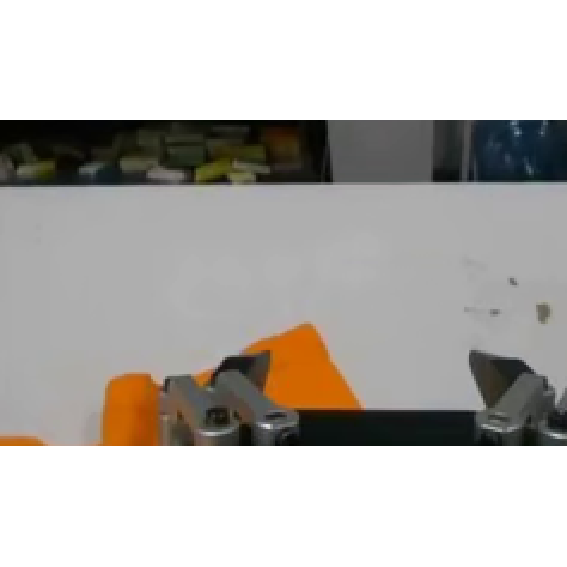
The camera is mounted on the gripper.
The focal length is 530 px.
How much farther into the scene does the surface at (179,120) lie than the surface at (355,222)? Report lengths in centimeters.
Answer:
The gap is 144.3 cm.
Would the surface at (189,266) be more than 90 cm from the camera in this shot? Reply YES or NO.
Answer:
NO
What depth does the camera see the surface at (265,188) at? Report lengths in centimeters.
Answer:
That's 46.5 cm.
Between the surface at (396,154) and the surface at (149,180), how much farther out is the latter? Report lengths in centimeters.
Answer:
Roughly 42.5 cm.
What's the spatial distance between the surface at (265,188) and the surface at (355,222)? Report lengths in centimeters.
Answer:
Roughly 9.8 cm.
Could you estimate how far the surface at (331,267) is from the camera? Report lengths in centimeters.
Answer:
Maybe 37.3 cm.
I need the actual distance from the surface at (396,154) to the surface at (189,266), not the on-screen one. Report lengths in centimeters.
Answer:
Straight line: 115.0 cm.
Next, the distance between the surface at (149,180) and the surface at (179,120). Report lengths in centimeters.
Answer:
It comes to 23.6 cm.
